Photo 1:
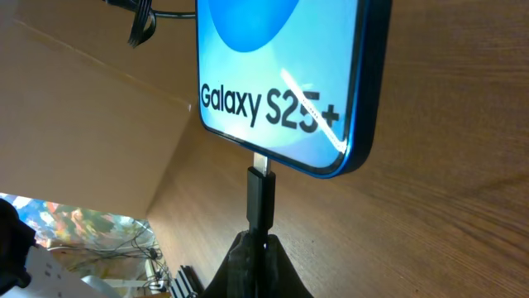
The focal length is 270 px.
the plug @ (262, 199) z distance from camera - 3.6 in
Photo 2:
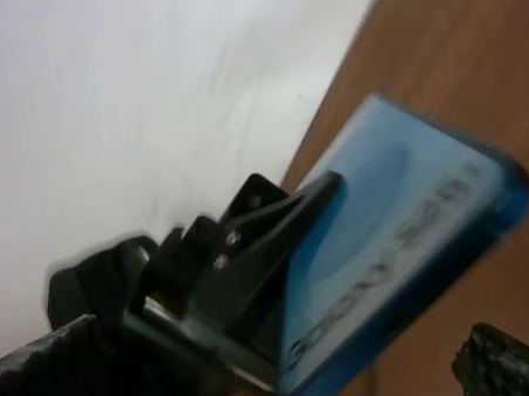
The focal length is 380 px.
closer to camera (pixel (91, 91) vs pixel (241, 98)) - pixel (91, 91)
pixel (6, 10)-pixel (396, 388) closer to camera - pixel (6, 10)
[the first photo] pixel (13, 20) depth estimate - 23.5 in
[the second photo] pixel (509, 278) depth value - 11.2 in
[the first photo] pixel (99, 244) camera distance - 98.6 in
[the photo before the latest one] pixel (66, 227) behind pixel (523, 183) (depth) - 82.1 in
